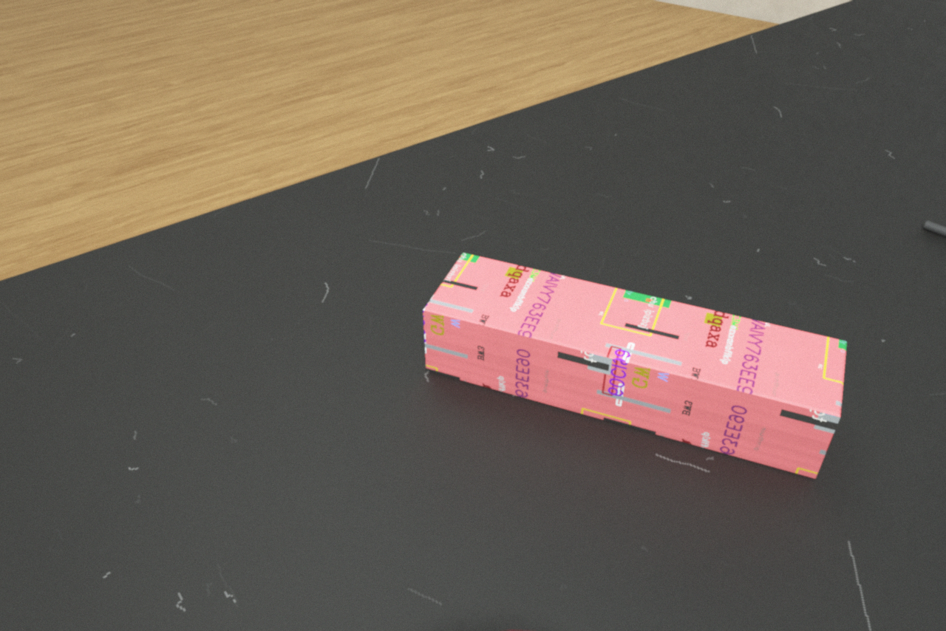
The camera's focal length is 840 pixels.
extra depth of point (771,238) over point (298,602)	16.8 centimetres
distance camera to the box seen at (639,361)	32.9 centimetres
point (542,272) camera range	37.4 centimetres
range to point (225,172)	224.4 centimetres
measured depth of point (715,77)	61.6 centimetres
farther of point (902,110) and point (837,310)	Point (902,110)
